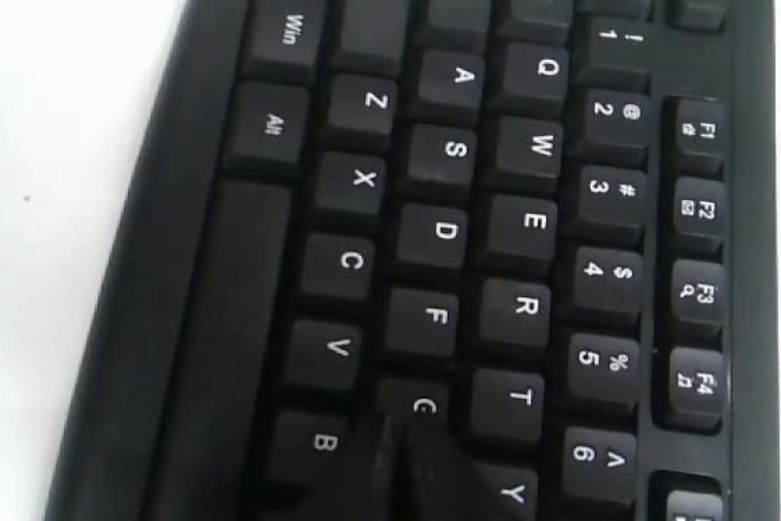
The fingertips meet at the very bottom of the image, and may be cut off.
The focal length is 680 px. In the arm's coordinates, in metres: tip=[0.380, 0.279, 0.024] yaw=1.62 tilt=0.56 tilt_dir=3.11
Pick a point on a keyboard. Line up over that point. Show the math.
Keyboard: at (482, 218)
Spot straight below the gripper: (394, 492)
Error right in the image ~ 0.019 m
Error up in the image ~ 0.056 m
Image right, in the arm's axes = (cos(yaw), sin(yaw)) = (cos(1.62), sin(1.62)) = (-0.049, 0.999)
Image up, in the arm's axes = (-sin(yaw), cos(yaw)) = (-0.999, -0.049)
Move = error right * image right + error up * image up = 0.019 * (-0.049, 0.999) + 0.056 * (-0.999, -0.049) = (-0.057, 0.016) m
Goal = tip + move = (0.380, 0.279) + (-0.057, 0.016) = (0.323, 0.295) m
Length of the move = sqrt((-0.057)**2 + 0.016**2) = 0.059 m
Lined up before moving (within 0.02 m)? 0.059 >= 0.02, so no
